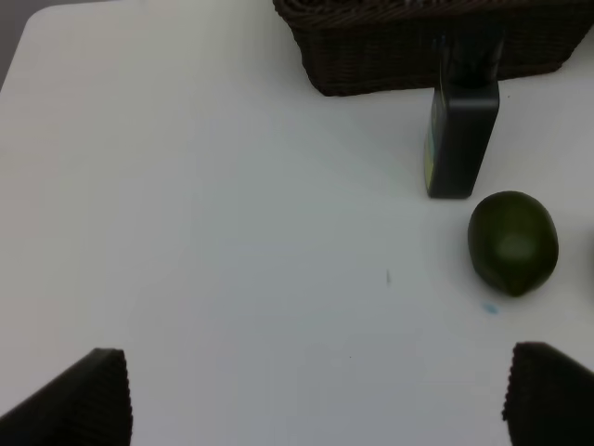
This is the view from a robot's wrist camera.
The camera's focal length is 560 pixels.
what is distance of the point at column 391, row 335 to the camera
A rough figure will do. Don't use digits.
Thirty-eight centimetres

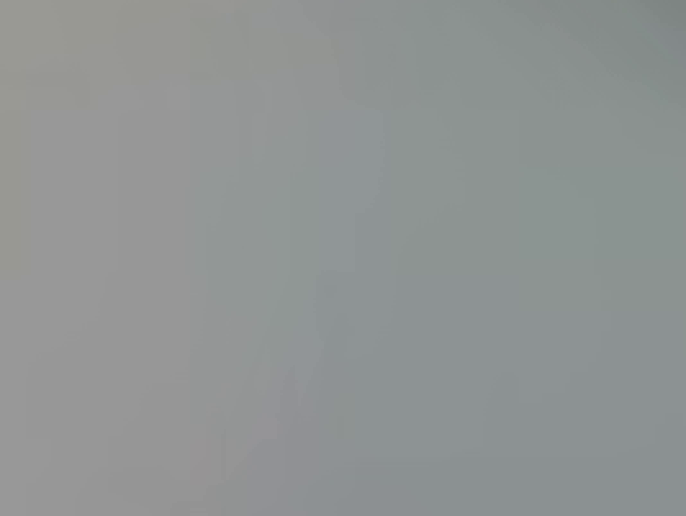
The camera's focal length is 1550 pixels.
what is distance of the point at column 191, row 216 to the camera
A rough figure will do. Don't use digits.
Forty-five centimetres

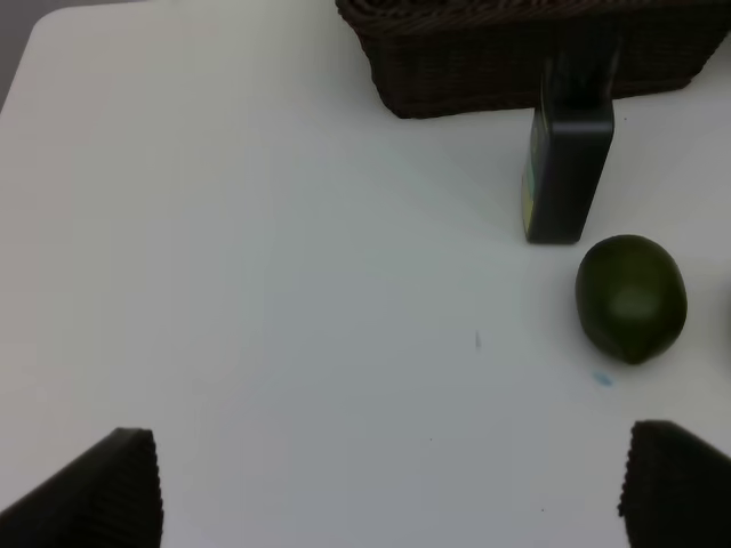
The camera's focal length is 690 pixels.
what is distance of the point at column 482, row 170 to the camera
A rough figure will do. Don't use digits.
Forty-nine centimetres

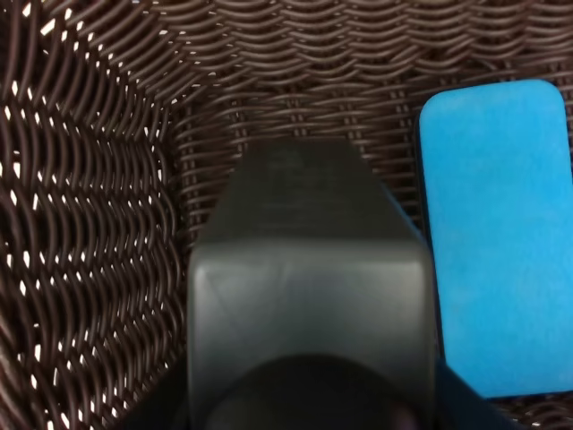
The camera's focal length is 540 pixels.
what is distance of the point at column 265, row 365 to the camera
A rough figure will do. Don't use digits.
Eight centimetres

